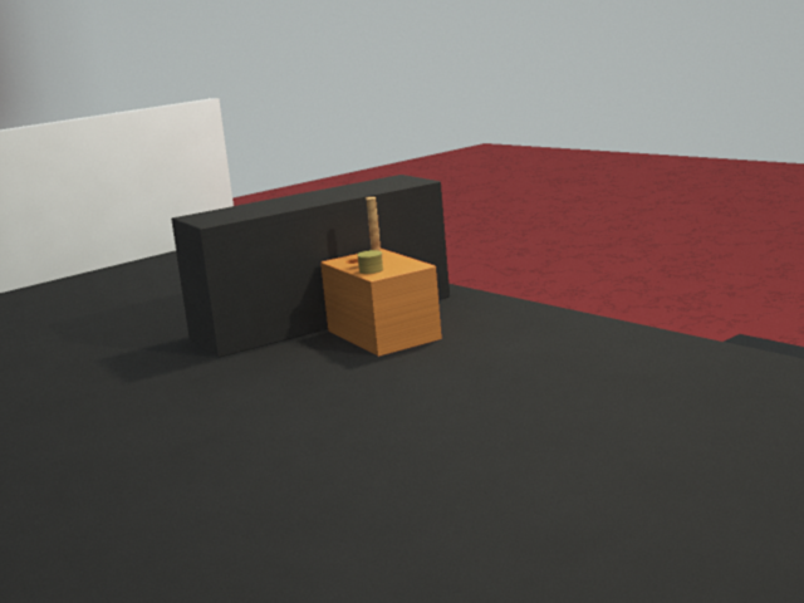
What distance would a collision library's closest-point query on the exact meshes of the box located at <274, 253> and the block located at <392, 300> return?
~0.6 cm
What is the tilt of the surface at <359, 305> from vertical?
~0°
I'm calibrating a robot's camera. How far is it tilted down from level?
~16°
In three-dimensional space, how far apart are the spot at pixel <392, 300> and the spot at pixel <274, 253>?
~12.2 cm
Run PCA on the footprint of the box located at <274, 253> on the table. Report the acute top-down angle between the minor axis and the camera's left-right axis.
~60°
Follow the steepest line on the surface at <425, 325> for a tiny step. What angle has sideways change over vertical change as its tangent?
~0°
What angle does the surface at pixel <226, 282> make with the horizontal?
~90°
